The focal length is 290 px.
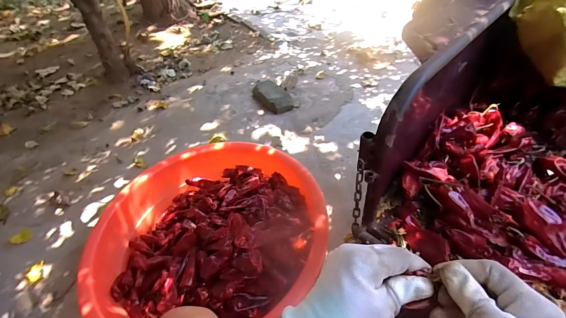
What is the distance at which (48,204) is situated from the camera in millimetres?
1061

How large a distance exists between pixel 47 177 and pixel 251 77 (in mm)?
1015

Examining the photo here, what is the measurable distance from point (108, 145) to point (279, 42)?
46.09 inches

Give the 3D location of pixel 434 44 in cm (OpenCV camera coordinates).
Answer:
(19.7, -14.9, 37.7)

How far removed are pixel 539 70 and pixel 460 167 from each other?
0.243 m

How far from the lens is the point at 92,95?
1.517 metres

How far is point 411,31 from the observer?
16.55 inches

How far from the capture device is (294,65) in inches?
65.96

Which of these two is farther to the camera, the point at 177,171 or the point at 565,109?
the point at 177,171

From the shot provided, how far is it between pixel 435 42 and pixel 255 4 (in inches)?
92.64

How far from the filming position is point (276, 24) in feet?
6.728

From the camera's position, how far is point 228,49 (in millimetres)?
1820

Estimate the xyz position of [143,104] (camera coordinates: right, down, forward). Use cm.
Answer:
(-69.7, -27.3, 145.5)

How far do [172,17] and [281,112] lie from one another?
1.383 m

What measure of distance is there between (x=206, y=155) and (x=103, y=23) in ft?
3.260

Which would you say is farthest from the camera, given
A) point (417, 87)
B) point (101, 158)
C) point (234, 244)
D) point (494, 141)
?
point (101, 158)

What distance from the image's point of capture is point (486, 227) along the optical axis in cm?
39.3

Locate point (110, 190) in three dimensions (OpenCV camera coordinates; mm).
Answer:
(-644, 119, 1082)

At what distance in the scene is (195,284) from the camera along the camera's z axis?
0.603m

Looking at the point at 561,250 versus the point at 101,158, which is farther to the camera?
the point at 101,158

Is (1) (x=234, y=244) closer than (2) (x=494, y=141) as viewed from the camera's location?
No

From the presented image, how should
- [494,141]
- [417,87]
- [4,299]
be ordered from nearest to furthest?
[417,87] < [494,141] < [4,299]

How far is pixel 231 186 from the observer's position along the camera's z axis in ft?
2.651
